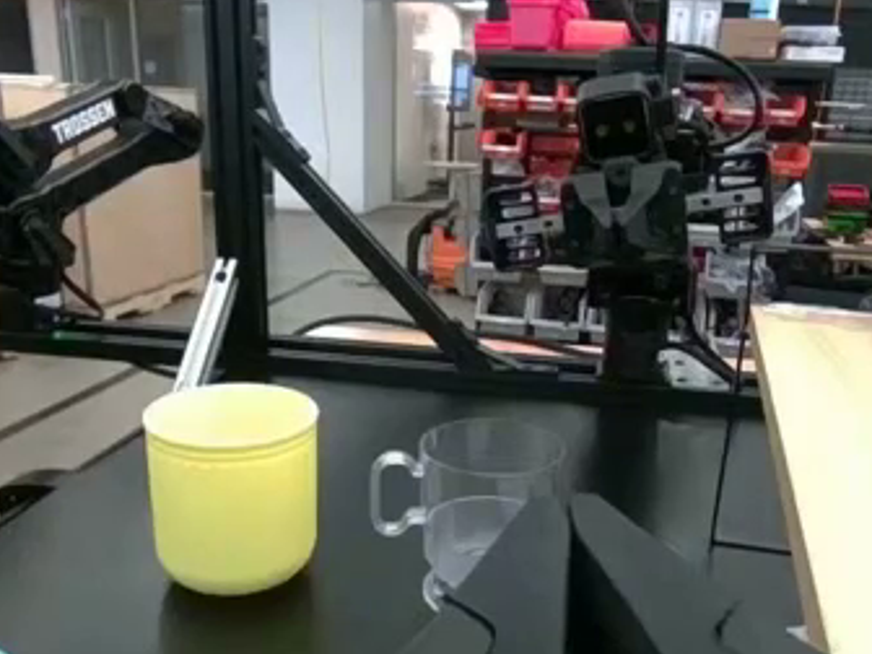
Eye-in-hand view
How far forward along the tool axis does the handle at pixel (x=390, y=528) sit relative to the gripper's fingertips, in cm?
28.9 cm from the fingertips.
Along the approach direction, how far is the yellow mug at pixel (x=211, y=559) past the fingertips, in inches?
Roughly 10.3 in ahead of the tips.
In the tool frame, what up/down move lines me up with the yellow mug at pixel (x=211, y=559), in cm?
Move the gripper 17.2 cm down.
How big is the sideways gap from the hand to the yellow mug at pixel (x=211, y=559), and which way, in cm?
Best guess: 14.6 cm left.
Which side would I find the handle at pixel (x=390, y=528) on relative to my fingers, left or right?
Left, I think.
